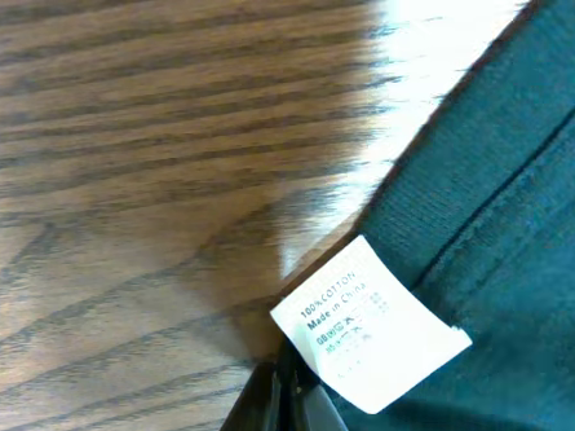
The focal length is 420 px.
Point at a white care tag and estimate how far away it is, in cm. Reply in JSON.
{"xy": [372, 342], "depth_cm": 8.4}
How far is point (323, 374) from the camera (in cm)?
8.7
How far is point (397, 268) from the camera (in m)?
0.082
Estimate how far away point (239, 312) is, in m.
0.093
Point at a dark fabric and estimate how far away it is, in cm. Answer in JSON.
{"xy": [531, 225], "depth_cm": 7.7}
